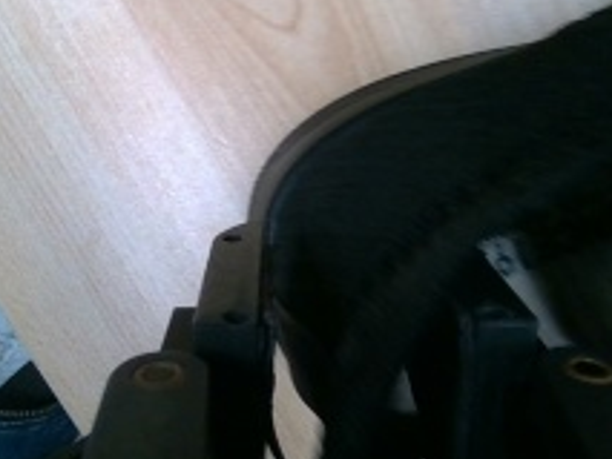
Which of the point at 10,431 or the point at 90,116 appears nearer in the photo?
the point at 90,116

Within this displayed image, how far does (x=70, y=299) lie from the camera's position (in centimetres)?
18.6

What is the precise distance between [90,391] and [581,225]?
0.152m

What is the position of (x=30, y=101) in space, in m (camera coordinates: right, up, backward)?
(-0.079, 0.037, -0.175)

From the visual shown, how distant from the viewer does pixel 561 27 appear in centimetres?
16.4

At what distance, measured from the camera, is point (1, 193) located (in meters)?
0.181

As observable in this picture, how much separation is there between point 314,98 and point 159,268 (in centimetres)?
6.7

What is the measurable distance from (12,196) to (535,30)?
153 millimetres

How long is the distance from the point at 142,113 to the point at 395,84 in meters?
0.070

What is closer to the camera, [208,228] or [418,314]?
[418,314]

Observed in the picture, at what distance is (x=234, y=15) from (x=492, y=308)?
0.393 ft

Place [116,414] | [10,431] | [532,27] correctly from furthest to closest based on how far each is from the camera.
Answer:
[10,431] → [532,27] → [116,414]

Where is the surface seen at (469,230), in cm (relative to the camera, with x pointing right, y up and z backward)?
(2.1, 0.0, -8.1)

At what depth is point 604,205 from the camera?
0.563 ft

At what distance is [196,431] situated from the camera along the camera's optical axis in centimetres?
6.3

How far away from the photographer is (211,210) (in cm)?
17.8

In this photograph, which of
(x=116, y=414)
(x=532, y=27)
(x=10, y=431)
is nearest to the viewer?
(x=116, y=414)

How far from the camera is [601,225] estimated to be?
0.173 m

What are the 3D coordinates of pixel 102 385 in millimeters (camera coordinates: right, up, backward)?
(-63, -48, -191)

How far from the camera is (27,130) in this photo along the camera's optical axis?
0.177 meters

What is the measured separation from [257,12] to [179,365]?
0.120m

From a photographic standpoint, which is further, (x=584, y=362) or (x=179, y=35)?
(x=179, y=35)

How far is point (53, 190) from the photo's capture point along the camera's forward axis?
0.180 m
